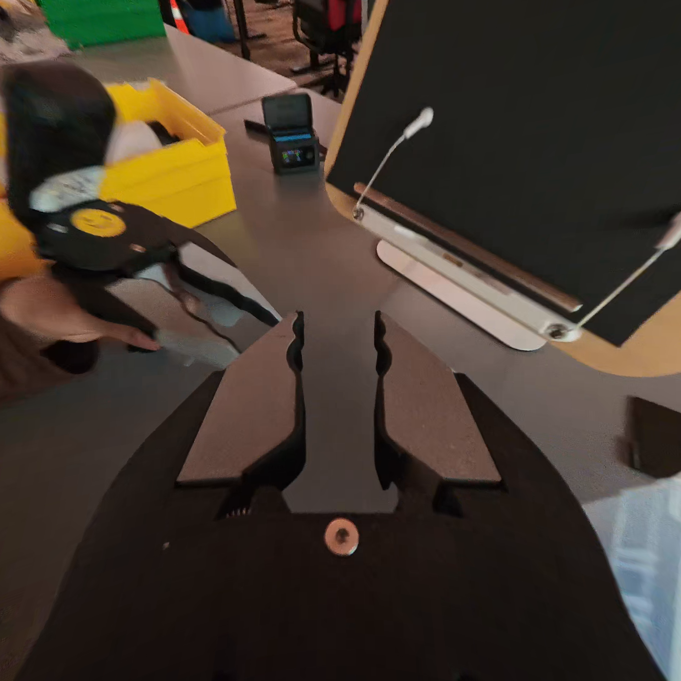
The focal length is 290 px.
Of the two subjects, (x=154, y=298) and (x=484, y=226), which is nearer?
(x=154, y=298)

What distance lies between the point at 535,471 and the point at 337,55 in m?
3.068

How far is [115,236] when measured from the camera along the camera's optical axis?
0.641 ft

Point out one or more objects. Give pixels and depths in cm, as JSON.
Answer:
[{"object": "yellow bin", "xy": [177, 166], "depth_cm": 32.6}]

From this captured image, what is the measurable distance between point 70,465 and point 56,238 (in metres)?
0.179

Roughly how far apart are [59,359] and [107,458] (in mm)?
104

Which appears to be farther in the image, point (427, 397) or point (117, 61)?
point (117, 61)

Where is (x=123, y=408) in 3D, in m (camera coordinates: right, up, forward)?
(-0.196, -0.062, 0.259)

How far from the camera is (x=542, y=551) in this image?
5.2cm

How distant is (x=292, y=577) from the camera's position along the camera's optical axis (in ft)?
0.147

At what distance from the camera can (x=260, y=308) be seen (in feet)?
0.735

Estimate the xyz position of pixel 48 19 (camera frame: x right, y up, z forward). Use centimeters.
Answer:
(-74.1, 81.6, 72.6)

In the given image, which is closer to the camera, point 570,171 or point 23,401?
point 570,171

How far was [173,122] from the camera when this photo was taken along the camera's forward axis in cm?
43.0

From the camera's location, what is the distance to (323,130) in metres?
0.562

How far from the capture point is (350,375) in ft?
0.923

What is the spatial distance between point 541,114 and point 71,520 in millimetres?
443

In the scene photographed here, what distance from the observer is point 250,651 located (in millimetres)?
38
